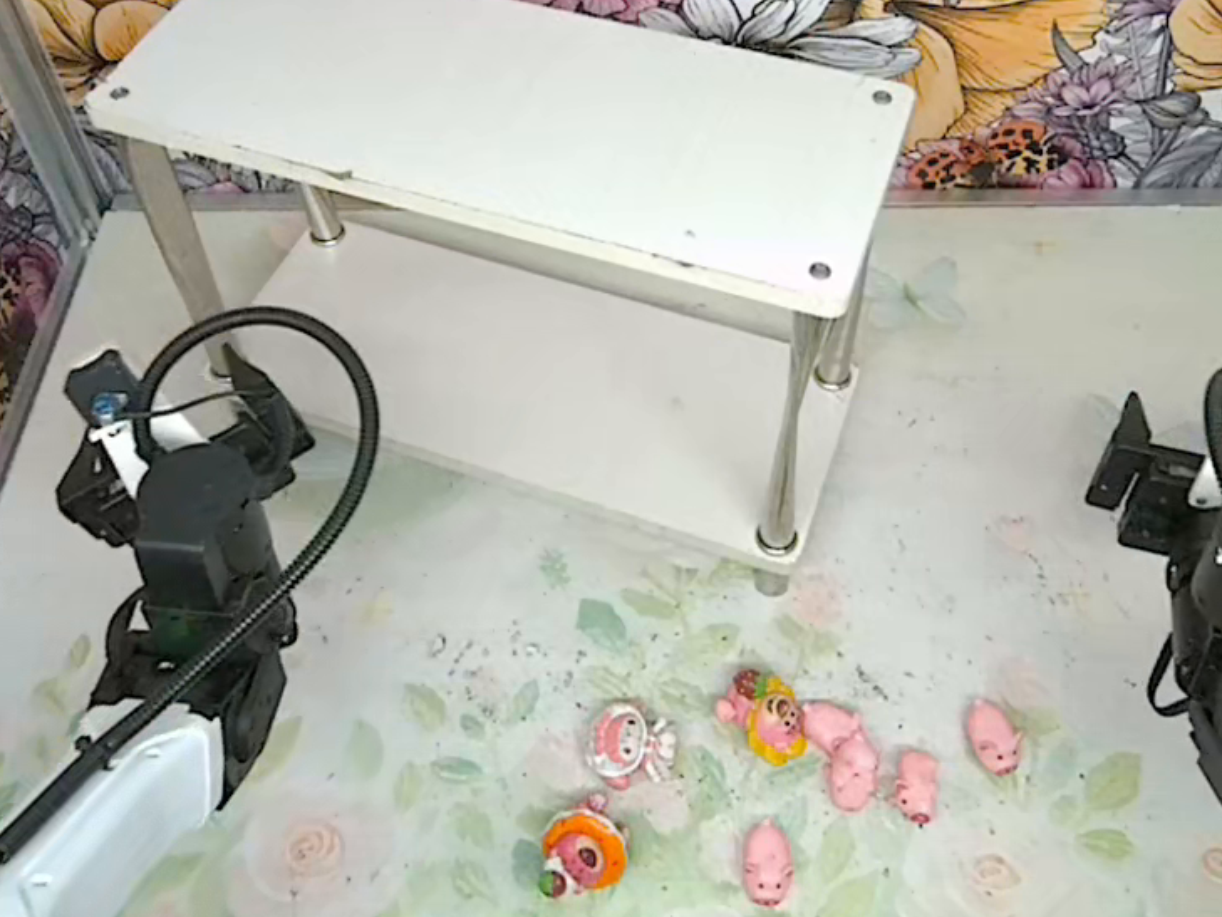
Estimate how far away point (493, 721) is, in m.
0.90
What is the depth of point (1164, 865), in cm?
84.5
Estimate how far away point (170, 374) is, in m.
0.68
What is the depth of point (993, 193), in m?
1.29
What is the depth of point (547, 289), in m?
1.09
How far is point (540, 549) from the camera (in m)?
0.99
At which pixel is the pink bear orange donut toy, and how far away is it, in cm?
(584, 849), 80.8 cm
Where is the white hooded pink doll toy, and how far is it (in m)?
(624, 745), 0.855 m
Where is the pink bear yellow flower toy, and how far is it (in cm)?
(771, 709), 87.6 cm
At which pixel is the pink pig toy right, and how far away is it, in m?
(991, 728), 0.885 m
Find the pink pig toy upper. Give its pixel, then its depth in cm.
(840, 728), 88.4 cm
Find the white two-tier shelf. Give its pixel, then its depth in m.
(632, 269), 0.727 m
